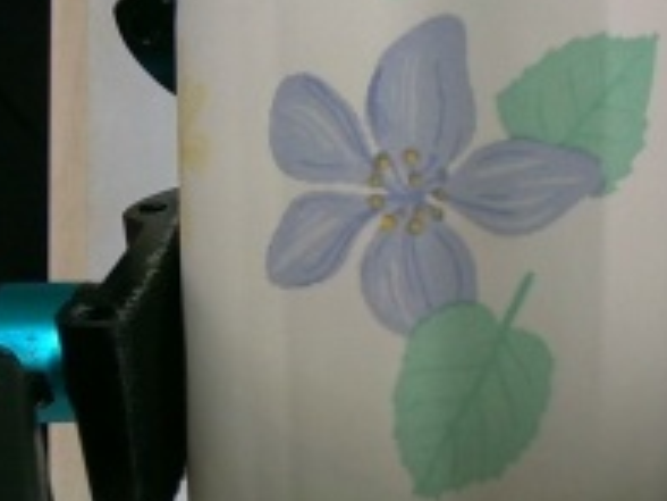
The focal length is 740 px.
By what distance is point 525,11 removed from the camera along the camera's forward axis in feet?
0.17

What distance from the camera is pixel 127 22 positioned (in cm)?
9.1

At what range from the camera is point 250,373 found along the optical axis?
2.37 inches

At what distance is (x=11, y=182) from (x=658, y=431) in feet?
1.06

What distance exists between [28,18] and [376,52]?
33.3cm

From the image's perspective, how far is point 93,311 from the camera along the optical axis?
67mm

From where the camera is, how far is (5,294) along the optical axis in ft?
0.25

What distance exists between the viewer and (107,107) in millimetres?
218

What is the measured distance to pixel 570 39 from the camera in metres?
0.05

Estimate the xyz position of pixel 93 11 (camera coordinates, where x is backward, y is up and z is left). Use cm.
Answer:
(-22.3, 7.0, 7.0)

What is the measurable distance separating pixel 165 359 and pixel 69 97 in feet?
0.55

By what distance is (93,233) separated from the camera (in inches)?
8.33

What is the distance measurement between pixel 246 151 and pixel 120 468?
3.2cm

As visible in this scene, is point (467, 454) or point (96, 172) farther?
point (96, 172)

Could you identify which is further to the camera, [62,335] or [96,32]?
[96,32]

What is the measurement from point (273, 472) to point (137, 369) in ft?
0.06

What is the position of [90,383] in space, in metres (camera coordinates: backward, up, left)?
(-0.066, -0.012, 0.021)

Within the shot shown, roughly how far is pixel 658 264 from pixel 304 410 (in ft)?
0.10

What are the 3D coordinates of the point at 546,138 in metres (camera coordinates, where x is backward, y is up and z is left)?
(-0.053, 0.008, -0.015)

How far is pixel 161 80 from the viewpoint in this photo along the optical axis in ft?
0.31

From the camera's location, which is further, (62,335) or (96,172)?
(96,172)
